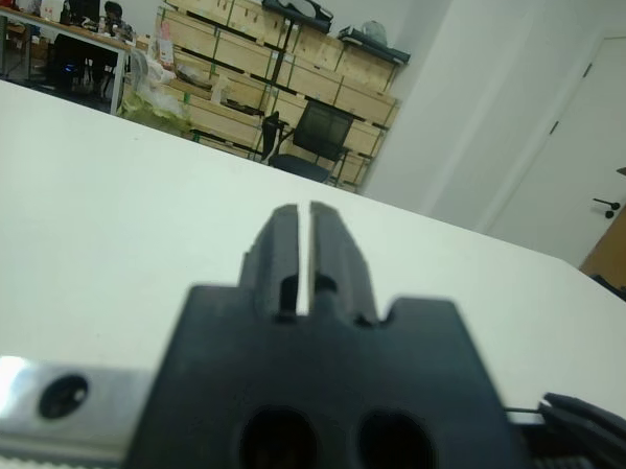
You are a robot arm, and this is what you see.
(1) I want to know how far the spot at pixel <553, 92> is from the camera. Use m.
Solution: Around 2.517m.
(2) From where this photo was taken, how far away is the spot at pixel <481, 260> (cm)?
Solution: Around 56.5cm.
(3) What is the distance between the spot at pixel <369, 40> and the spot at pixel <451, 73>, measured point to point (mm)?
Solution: Around 714mm.
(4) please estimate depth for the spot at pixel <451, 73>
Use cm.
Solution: I'd estimate 246.7cm.
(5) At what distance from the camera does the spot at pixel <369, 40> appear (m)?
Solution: It's roughly 2.541m from the lens.
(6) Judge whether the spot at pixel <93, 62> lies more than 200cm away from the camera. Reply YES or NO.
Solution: YES.
